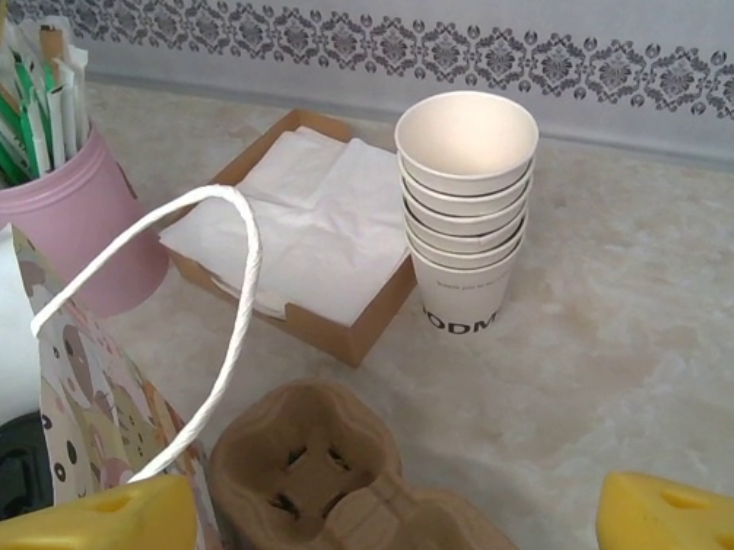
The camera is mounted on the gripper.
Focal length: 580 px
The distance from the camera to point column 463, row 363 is 46.8 cm.
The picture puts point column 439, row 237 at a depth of 36.9 cm.
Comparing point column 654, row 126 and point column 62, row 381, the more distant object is point column 654, row 126.
